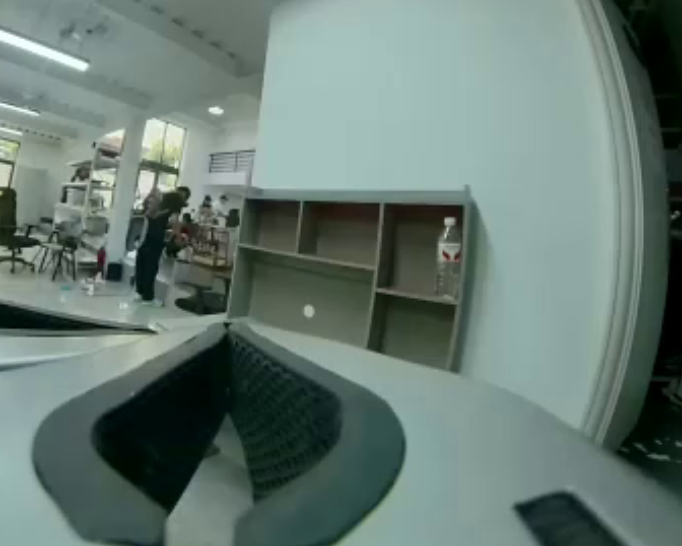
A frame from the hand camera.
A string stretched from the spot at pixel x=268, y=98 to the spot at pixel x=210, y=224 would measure 10 feet.
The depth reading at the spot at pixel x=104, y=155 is 11 feet.
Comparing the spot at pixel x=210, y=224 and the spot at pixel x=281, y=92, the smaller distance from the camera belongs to the spot at pixel x=281, y=92.
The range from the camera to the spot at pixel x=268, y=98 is 4 feet.
